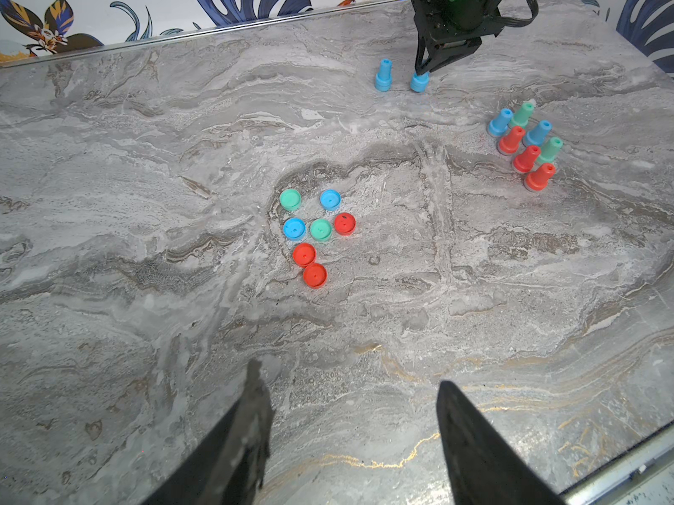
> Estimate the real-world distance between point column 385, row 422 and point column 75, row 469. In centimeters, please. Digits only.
26.8
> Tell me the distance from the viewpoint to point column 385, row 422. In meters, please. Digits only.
0.272
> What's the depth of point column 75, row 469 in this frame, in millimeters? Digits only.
263
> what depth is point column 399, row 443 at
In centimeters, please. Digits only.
26.6
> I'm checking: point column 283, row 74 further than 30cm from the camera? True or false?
True.
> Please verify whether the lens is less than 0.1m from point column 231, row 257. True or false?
False.
